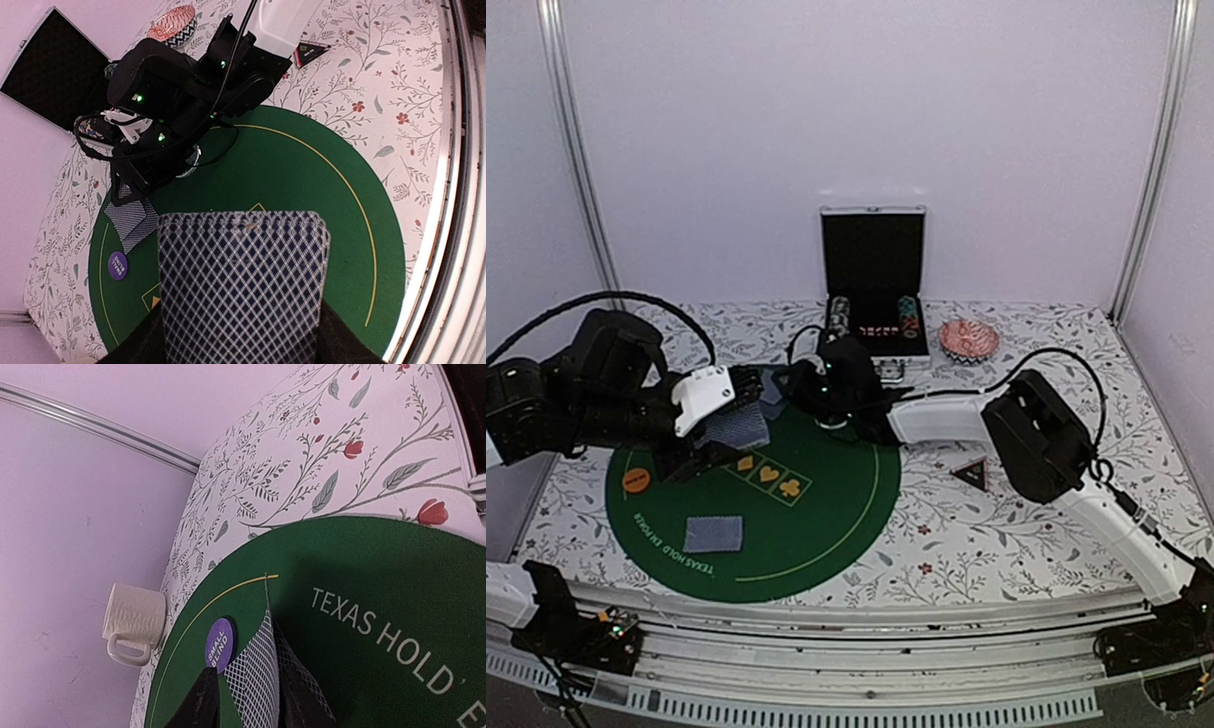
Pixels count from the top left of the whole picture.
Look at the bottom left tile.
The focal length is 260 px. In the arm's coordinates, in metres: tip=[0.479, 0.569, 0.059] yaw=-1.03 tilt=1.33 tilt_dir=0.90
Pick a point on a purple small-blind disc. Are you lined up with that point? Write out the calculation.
Purple small-blind disc: at (219, 641)
Going straight down, the gripper lands at: (316, 680)
Error right in the picture ≈ -0.091 m
Error up in the picture ≈ 0.047 m
Picture right, in the arm's axes = (cos(yaw), sin(yaw)) = (cos(-1.03), sin(-1.03)) = (0.515, -0.857)
Picture up, in the arm's axes = (-sin(yaw), cos(yaw)) = (0.857, 0.515)
Move = error right × picture right + error up × picture up = -0.091 × (0.515, -0.857) + 0.047 × (0.857, 0.515) = (-0.007, 0.102) m
New position = tip + move = (0.479, 0.569) + (-0.007, 0.102) = (0.472, 0.671) m
Distance to move = √((-0.007)² + 0.102²) = 0.102 m
Lined up (within 0.02 m)? 0.102 ≥ 0.02, so no
